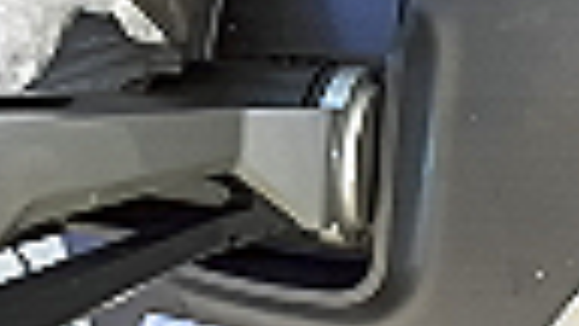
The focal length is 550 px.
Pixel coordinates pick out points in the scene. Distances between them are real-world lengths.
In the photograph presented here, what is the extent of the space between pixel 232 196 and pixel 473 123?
7.17 inches

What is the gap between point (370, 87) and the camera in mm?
337

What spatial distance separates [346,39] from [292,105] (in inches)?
4.29

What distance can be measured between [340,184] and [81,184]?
0.17m

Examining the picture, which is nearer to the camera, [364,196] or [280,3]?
[364,196]

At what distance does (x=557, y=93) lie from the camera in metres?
0.34

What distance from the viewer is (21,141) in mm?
163

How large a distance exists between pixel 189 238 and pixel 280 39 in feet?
0.81

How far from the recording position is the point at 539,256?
348 millimetres

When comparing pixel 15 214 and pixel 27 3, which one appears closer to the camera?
pixel 15 214

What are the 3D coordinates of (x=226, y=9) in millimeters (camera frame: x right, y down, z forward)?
(-55, -137, 487)

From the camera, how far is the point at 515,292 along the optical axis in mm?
353

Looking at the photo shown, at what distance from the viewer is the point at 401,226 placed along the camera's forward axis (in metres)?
0.37

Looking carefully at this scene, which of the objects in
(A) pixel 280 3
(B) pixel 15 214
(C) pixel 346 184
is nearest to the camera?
(B) pixel 15 214

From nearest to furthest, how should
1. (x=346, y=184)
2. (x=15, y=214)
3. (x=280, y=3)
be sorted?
1. (x=15, y=214)
2. (x=346, y=184)
3. (x=280, y=3)

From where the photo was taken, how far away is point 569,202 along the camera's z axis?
343 mm

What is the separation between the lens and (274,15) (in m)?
0.45

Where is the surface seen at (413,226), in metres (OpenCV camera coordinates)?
(0.086, 0.044, 0.372)

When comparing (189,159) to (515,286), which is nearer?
(189,159)

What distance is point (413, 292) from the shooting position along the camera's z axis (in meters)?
0.38

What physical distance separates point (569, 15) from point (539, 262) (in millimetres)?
167

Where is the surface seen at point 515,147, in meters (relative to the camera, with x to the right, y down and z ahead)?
(0.154, -0.010, 0.355)

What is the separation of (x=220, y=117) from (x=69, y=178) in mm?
74
